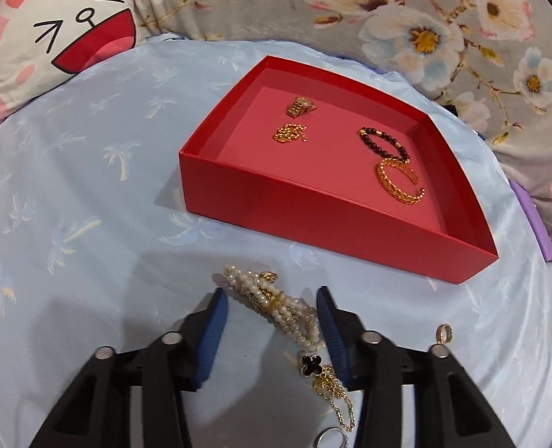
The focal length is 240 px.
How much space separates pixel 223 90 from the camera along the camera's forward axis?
0.265 meters

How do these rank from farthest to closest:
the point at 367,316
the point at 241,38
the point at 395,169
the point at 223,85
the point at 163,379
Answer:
the point at 241,38 > the point at 223,85 > the point at 395,169 > the point at 367,316 > the point at 163,379

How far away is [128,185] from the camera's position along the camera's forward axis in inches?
6.09

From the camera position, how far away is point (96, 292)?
0.348ft

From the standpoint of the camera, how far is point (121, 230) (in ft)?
0.436

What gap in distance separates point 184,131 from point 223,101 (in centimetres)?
6.7

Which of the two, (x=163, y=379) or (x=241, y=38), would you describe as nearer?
(x=163, y=379)

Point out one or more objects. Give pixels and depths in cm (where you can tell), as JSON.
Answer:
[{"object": "gold chain", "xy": [337, 401]}, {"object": "silver ring", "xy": [330, 445]}, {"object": "red tray", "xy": [308, 218], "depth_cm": 13.6}, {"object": "pearl bracelet", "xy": [270, 302]}, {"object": "black clover charm", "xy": [310, 364], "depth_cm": 11.1}, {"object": "dark bead bracelet", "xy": [382, 143]}]

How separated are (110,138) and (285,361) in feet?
0.780

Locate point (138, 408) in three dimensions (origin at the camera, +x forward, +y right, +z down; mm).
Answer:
(78, -68, 92)

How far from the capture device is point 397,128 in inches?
11.81

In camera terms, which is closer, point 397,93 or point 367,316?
point 367,316

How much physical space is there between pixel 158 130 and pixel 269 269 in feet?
0.557

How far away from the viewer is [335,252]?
0.519 feet

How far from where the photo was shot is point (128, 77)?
258mm

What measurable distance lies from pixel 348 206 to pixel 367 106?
24.5 cm

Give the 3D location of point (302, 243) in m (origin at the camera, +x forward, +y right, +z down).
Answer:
(0.157, 0.018, 0.012)

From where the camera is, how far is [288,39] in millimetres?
393
